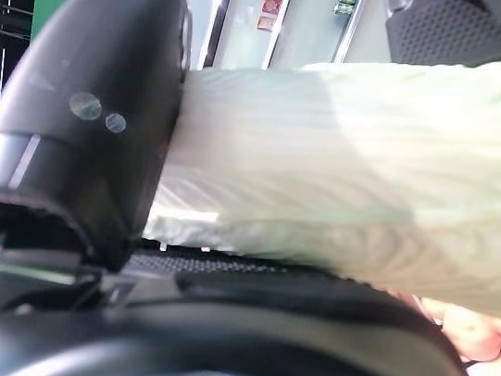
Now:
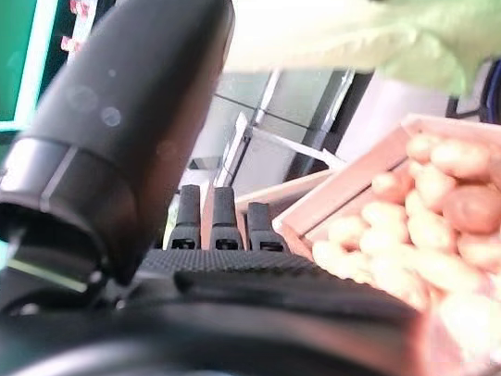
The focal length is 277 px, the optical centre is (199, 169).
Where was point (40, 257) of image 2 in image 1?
on the gripper
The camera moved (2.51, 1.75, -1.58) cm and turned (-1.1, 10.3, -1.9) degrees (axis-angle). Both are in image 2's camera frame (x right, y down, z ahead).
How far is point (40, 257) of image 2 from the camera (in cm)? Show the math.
Same point in image 1: it moves with the camera, so can't triangulate
Estimated depth: about 5.4 cm
